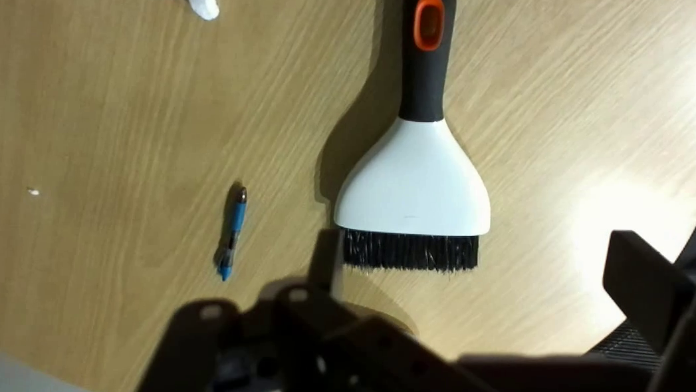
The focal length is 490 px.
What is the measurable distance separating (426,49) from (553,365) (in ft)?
0.93

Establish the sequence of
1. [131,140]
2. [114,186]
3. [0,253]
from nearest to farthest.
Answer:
[131,140] → [114,186] → [0,253]

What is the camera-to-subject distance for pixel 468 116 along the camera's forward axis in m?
0.41

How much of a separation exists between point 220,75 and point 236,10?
5.8cm

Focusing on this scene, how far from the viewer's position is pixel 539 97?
391 mm

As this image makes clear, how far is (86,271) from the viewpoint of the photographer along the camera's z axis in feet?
1.95

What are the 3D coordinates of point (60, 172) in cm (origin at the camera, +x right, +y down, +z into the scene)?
(-28.2, -2.3, 50.1)

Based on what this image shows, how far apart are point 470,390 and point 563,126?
1.245 ft

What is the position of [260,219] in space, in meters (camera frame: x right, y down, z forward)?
(-0.089, 0.024, 0.512)

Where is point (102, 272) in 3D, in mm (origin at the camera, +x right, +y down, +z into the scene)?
(-285, 89, 591)

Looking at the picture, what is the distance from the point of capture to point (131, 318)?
2.106 feet

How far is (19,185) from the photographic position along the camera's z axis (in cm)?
51.9

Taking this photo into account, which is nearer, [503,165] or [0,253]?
[503,165]

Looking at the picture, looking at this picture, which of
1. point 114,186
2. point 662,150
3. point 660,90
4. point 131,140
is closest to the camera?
point 660,90

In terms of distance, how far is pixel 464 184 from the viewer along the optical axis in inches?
17.50

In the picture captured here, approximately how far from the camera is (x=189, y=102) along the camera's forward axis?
433 millimetres

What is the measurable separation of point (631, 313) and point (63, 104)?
472mm

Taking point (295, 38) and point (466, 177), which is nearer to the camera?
point (295, 38)

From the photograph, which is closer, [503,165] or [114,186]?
[503,165]

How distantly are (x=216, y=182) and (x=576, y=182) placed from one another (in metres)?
0.34

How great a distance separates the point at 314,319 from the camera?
106 millimetres

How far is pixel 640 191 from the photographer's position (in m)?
0.44

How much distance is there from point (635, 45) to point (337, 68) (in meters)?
0.23
